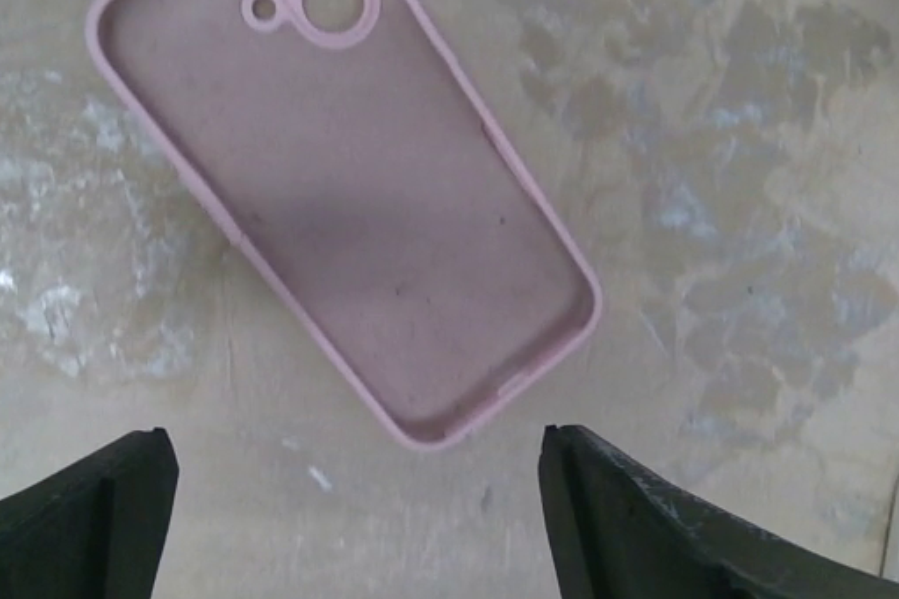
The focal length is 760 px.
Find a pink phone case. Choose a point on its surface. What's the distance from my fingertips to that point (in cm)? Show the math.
Where the fingertips would meet: at (359, 444), depth ≈ 14.8 cm
Pink phone case: at (329, 134), depth ≈ 20.8 cm
Forward = object depth - fingertip depth = 20.8 - 14.8 = 6.0 cm
Right of the fingertips ≈ -1.2 cm
Down from the fingertips ≈ -7.5 cm
Distance = √(forward² + right² + down²) = √(6.0² + (-1.2)² + (-7.5)²) = 9.7 cm
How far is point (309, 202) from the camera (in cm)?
21.0
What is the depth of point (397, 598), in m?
0.24
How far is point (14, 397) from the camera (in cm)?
20.3
